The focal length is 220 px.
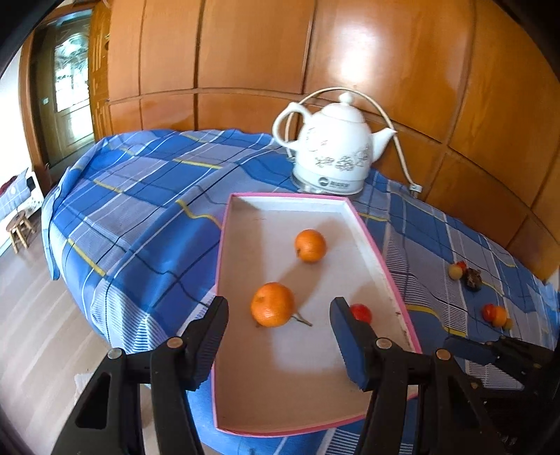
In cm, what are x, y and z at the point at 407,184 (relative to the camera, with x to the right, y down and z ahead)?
(34.2, -15.7, 48.1)

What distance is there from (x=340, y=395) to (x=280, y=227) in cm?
23.0

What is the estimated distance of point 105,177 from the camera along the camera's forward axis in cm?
39.9

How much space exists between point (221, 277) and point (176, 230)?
118mm

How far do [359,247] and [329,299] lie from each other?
0.331 ft

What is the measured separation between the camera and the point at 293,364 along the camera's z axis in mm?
173

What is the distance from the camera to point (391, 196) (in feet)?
1.429

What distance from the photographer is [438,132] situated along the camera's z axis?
361mm

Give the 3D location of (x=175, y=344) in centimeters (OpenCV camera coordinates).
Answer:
(-4.2, 4.1, 7.5)

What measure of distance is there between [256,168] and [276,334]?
0.333 meters

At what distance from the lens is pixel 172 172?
1.358 feet

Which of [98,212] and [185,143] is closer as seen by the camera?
[98,212]

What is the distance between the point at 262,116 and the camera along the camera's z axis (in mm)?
551

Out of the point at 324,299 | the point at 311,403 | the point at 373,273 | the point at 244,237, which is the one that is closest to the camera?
the point at 311,403

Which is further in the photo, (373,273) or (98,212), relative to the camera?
(98,212)

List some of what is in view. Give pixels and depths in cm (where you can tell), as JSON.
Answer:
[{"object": "dark spiky husk", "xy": [474, 277]}, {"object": "shallow pink-rimmed tray", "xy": [332, 280], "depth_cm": 24.8}, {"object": "white ceramic kettle", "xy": [336, 146], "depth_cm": 32.4}, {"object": "small red fruit", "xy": [361, 313], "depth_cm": 19.2}]

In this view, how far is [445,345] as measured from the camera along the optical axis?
0.180 metres

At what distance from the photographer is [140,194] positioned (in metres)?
0.350
